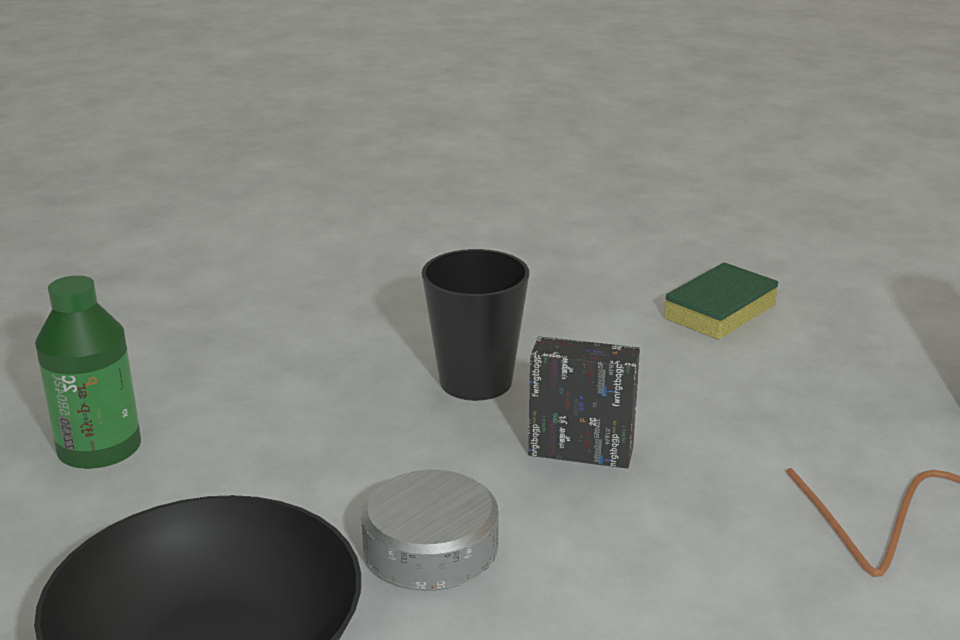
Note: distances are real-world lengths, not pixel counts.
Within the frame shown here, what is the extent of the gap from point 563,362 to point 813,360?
26.6 centimetres

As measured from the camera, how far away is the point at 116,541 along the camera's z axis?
0.738 m

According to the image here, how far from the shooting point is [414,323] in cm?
105.3

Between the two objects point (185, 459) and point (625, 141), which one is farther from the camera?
point (625, 141)

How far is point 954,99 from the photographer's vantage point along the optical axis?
158.3 centimetres

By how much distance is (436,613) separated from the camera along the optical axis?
2.405 feet

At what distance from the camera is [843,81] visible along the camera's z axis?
165.1cm

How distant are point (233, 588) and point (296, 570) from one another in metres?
0.040

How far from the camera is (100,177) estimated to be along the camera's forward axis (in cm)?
135.2

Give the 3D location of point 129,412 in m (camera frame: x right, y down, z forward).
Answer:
(-0.245, 0.065, 0.868)

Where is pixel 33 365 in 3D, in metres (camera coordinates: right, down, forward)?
(-0.357, 0.036, 0.992)

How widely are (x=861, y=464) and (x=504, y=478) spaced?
25.0 centimetres

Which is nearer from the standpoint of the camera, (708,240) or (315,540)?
(315,540)

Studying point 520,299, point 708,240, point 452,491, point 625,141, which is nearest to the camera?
point 452,491

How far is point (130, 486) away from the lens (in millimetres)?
846

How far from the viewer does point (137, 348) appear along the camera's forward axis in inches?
40.00

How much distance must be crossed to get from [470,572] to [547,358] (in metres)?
0.162
